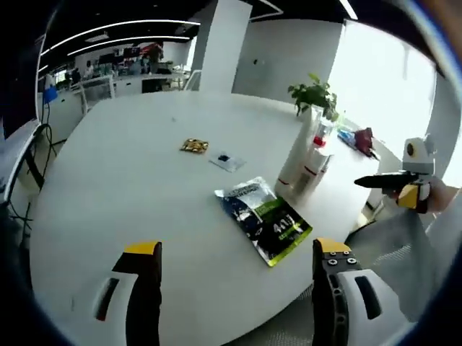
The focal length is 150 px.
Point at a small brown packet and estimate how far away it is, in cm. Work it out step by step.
Position in the image: (194, 145)
Opposite edges: (183, 143), (207, 148)
Size in the image = √((207 − 183)² + (148 − 143)²) = 25 px
Real size ≈ 6.4 cm
Distance = focal length × real size / size in the image = 150 × 6.4 / 25 = 38.4 cm
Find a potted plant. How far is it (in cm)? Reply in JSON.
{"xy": [312, 95], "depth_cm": 81.9}
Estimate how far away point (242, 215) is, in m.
0.245
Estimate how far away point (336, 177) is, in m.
0.428
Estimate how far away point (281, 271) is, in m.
0.180
